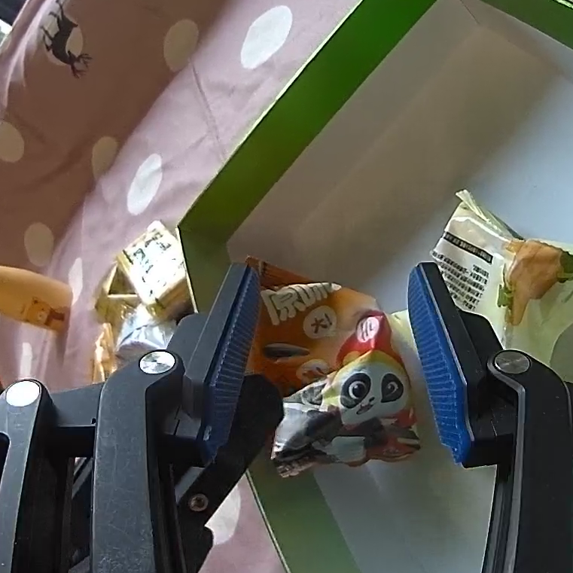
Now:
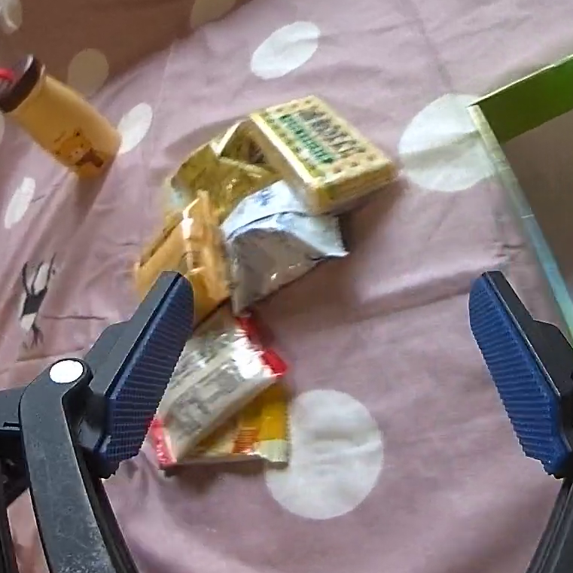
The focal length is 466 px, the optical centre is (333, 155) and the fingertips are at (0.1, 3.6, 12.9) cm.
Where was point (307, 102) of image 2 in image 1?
[153, 230]
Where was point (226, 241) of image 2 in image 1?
[114, 359]
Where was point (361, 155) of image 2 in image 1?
[178, 268]
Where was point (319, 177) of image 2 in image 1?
[151, 295]
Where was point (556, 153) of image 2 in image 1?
[301, 214]
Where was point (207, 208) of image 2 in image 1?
[111, 336]
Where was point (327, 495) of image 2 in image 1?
[219, 525]
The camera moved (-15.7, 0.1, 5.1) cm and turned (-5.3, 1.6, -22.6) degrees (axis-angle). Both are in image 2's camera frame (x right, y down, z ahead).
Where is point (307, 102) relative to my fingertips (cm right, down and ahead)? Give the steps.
Match in image 1: (153, 230)
Lens distortion: too large to triangulate
Depth ≈ 33.4 cm
Right of the camera = (x - centre x) × depth / focal length = (307 - 333) × 33.4 / 466 = -1.9 cm
Down from the camera = (y - centre y) × depth / focal length = (102 - 155) × 33.4 / 466 = -3.8 cm
From the fingertips = (right, down, depth) - fingertips = (-1.9, -3.8, 33.4) - (0.1, 3.6, 12.9) = (-2.0, -7.4, 20.5) cm
Between the fingers? no
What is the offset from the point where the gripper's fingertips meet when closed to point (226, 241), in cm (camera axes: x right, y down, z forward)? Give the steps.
Match in image 1: (114, 359)
Lens distortion: too large to triangulate
Depth ≈ 25.7 cm
Right of the camera ≈ -6.1 cm
Down from the camera ≈ 4.9 cm
From the fingertips = (right, down, depth) - fingertips = (-6.1, 4.9, 25.7) - (0.1, 3.6, 12.9) = (-6.2, 1.3, 12.8) cm
Between the fingers? no
